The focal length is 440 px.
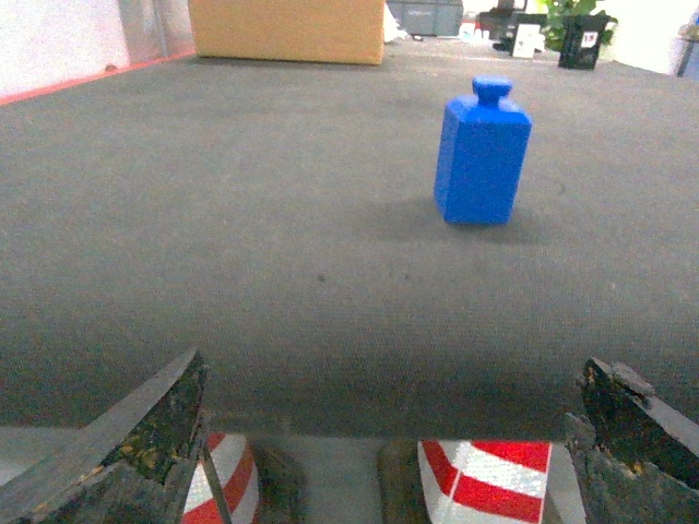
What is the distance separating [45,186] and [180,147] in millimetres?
126

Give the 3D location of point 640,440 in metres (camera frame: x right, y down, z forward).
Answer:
(0.050, 0.030, 0.078)

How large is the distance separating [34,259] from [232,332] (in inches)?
5.14

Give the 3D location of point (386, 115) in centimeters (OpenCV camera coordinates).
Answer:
(3.6, -21.0, 58.6)

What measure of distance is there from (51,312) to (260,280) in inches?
4.03

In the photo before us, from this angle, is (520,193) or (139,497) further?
(520,193)

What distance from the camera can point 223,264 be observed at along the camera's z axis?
247 mm

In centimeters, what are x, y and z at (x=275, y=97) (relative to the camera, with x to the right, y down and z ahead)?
(-12.5, -26.5, 66.3)

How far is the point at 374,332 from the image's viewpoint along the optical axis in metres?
0.215

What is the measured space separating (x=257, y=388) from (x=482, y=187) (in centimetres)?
18.4

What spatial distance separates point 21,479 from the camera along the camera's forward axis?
61 millimetres

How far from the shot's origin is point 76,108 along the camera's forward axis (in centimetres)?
56.1

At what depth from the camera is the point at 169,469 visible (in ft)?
0.265

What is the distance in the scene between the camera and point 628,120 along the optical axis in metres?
0.618

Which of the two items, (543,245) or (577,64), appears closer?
(543,245)

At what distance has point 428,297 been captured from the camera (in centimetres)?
23.0

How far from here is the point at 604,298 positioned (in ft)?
0.766

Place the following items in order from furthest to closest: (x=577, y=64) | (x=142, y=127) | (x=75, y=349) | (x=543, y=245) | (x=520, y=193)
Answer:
(x=577, y=64) → (x=142, y=127) → (x=520, y=193) → (x=543, y=245) → (x=75, y=349)

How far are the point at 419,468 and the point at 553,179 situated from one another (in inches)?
28.41

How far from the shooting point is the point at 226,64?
0.969 meters

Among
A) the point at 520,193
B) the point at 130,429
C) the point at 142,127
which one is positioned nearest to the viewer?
the point at 130,429

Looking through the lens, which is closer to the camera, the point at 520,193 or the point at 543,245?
the point at 543,245

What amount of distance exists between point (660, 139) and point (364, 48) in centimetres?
71.7
